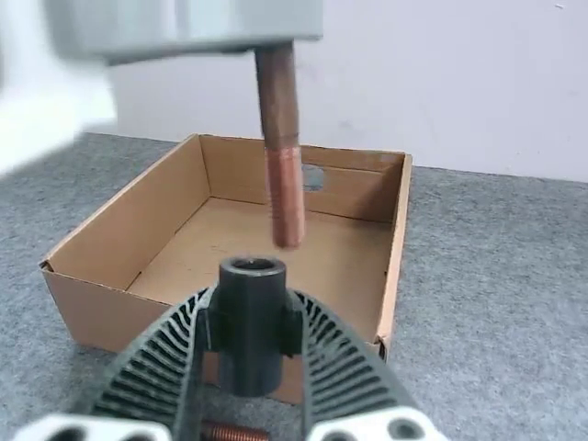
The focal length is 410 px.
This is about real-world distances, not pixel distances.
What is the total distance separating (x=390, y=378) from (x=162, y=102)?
1.540 feet

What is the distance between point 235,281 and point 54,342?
211 mm

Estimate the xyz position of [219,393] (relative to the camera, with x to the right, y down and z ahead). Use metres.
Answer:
(-0.045, 0.097, 0.232)

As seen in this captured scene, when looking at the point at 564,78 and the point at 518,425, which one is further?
the point at 564,78

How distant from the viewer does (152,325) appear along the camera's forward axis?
0.341 ft

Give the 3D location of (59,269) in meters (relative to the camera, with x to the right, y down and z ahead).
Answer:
(-0.128, 0.026, 0.220)

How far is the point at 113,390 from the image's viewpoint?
0.082 meters

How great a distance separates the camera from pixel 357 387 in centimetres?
8.6

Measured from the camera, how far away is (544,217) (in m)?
0.368

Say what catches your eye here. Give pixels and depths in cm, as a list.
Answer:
- dark sleeve (250, 322): 11.2 cm
- box floor (240, 239): 33.0 cm

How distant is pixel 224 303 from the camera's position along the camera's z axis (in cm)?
11.3

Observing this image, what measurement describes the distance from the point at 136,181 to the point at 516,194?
341 millimetres

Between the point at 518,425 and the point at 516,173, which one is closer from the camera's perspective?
the point at 518,425

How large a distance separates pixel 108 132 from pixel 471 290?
18.19 inches

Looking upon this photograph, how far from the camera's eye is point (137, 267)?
0.290m

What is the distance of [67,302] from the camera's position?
0.226 m

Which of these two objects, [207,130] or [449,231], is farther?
[207,130]

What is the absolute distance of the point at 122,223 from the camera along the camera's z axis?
0.872 ft
